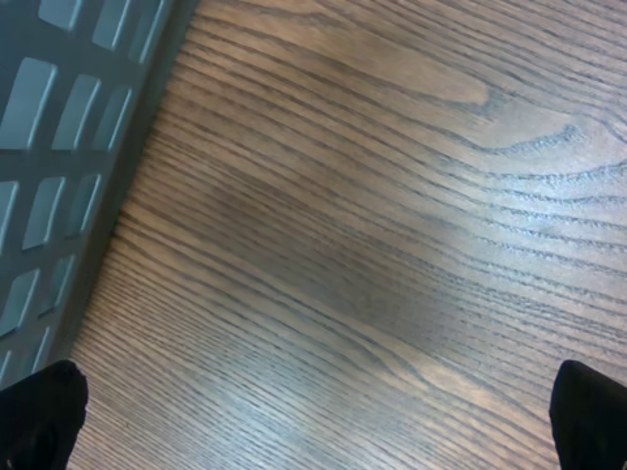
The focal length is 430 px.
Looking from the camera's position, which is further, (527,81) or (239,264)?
(239,264)

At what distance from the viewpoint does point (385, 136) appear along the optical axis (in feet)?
0.647

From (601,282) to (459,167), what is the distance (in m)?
0.082

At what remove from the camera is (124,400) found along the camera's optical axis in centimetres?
23.9

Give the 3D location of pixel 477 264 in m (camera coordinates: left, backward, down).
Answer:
(-0.076, -0.197, 0.014)

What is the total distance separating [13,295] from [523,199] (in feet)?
0.684

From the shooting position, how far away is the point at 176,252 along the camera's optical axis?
0.222 meters

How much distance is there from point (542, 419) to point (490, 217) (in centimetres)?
10.1

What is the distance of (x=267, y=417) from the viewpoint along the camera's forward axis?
225 millimetres

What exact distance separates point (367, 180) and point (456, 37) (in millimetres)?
74

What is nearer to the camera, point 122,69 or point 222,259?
point 122,69

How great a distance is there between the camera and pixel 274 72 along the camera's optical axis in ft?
0.662

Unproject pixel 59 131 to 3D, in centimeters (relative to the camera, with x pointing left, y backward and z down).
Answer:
(8.1, -13.3, -3.3)

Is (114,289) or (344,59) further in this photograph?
(114,289)

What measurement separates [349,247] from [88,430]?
0.189m

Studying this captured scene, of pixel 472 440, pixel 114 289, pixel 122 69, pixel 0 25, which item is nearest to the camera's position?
pixel 0 25

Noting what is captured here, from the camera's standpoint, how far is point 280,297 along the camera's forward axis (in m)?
0.215

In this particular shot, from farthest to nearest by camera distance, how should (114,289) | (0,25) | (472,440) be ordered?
1. (114,289)
2. (472,440)
3. (0,25)

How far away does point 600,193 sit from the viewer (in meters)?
0.185

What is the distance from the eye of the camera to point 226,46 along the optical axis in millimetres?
204

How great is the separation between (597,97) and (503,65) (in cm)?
4.2

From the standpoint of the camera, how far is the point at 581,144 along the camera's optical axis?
184 millimetres

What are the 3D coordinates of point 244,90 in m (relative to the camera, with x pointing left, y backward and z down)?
(0.033, -0.205, -0.070)
